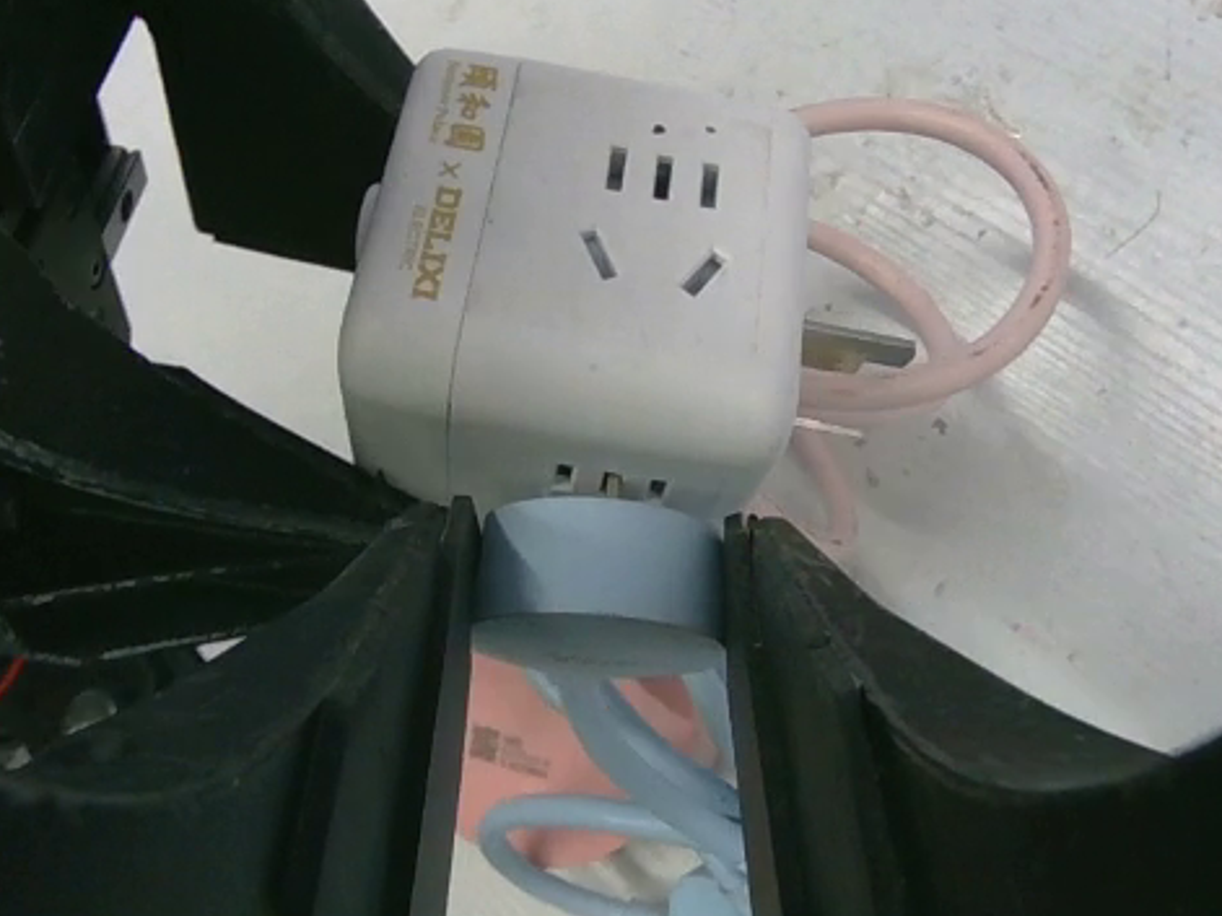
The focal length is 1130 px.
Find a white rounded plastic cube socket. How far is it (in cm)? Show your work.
Position in the image: (572, 317)
Endpoints: (358, 261), (799, 334)
Size in the image = sqrt((799 - 358)^2 + (334 - 261)^2) = 447 px
Actual size: about 5.5 cm
Distance = focal length * actual size / size in the image = 1130 * 5.5 / 447 = 13.9 cm
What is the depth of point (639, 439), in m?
0.136
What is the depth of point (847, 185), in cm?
31.4
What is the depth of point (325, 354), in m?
0.398
